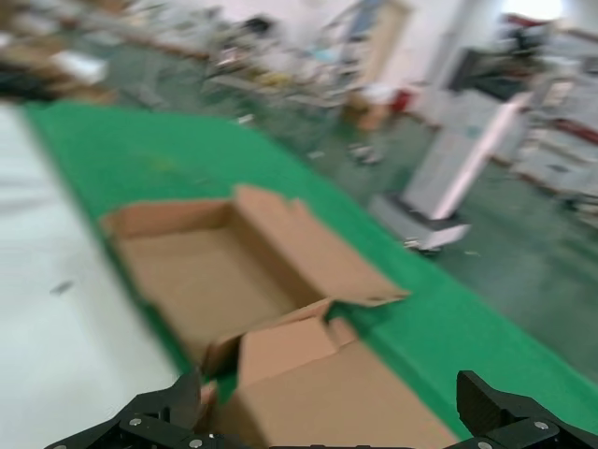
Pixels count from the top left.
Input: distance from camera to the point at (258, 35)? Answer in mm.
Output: Around 4350 millimeters.
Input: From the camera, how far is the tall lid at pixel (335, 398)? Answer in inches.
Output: Approximately 15.6 inches.
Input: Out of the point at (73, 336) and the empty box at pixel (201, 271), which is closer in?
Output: The point at (73, 336), it seems.
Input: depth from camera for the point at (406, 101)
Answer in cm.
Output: Close to 635.3 centimeters.
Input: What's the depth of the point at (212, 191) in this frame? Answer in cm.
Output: Looks like 70.9 centimeters.
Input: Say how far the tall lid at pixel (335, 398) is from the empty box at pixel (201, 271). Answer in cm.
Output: The distance is about 24.2 centimeters.
